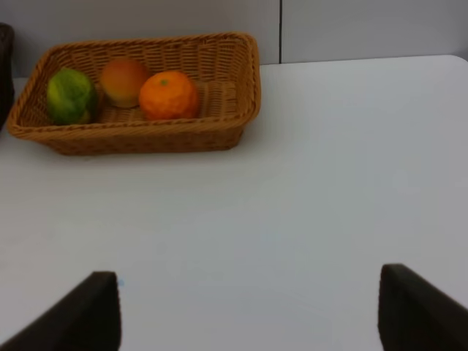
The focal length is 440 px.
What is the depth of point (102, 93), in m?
0.632
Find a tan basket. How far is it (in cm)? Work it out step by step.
Position in the image: (241, 110)
Endpoints: (14, 105), (260, 89)
Apparent span = sqrt((260 - 14)^2 + (105 - 89)^2) = 247 px
True span ≈ 29.8 cm
Distance from the camera = focal length * true span / apparent span = 440 * 29.8 / 247 = 53.1 cm
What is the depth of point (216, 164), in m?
0.537
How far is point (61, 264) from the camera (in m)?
0.453
